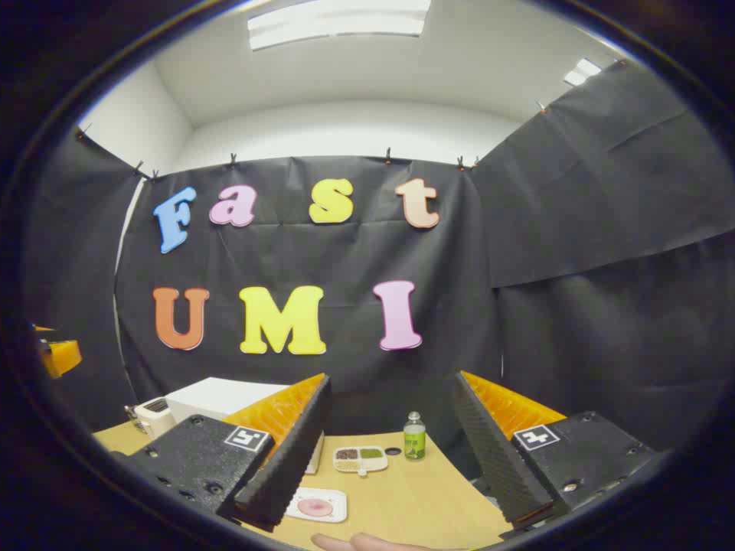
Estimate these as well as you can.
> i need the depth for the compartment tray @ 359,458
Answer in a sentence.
It's roughly 0.54m from the lens.
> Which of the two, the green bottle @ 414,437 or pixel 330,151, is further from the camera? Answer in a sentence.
My answer is pixel 330,151.
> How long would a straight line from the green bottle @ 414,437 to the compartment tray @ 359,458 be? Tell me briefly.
Around 0.20m, point to point.
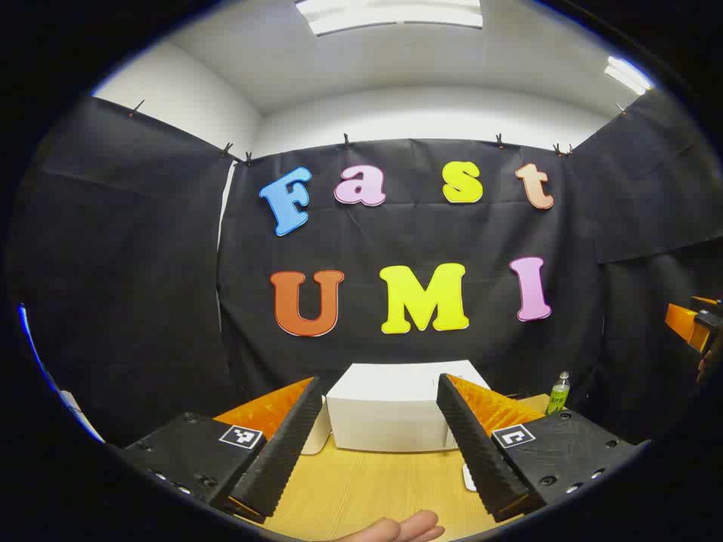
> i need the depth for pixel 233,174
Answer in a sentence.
It's roughly 1.03m from the lens.
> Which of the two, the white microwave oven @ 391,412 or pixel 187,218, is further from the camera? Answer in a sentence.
My answer is pixel 187,218.
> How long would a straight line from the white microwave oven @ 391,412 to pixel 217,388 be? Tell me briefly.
Around 0.80m, point to point.
